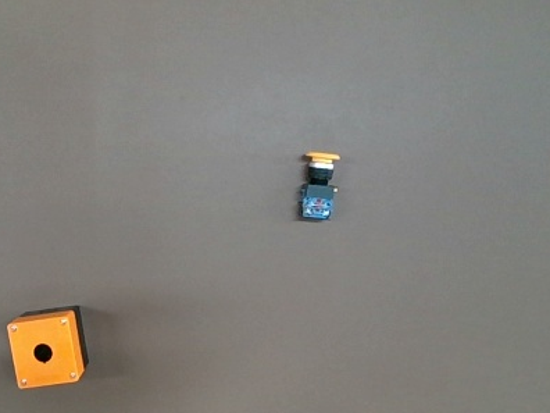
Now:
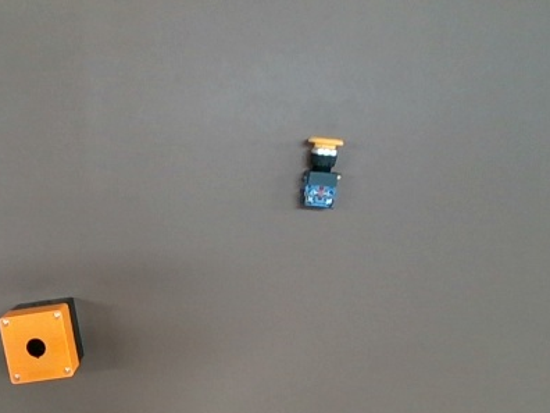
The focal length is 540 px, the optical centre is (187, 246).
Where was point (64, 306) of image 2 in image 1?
[71, 313]
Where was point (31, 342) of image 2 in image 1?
[38, 348]
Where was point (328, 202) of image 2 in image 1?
[325, 213]
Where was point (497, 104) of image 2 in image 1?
[487, 121]
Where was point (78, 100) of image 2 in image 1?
[86, 116]
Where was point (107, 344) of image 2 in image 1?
[111, 351]
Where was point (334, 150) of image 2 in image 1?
[330, 164]
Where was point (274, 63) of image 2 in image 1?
[273, 81]
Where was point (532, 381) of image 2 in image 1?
[526, 390]
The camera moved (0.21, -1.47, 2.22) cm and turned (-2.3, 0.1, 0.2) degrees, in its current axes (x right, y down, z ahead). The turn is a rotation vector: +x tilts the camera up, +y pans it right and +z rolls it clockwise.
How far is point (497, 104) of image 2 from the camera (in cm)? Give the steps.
Same point in image 1: (487, 121)
Lens distortion: small
Without the rotation = (487, 121) rotated by (2.3, -0.1, -0.2) degrees = (488, 97)
Shift in x = 488 − 497 = -9 px, too small to triangulate
Depth by eye ≈ 60.6 cm
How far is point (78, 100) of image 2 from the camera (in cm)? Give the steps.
Same point in image 1: (86, 116)
Lens distortion: small
Without the rotation = (86, 116) rotated by (2.3, -0.1, -0.2) degrees = (83, 93)
Shift in y = 93 − 100 = -7 px, too small to triangulate
Depth by eye ≈ 61.4 cm
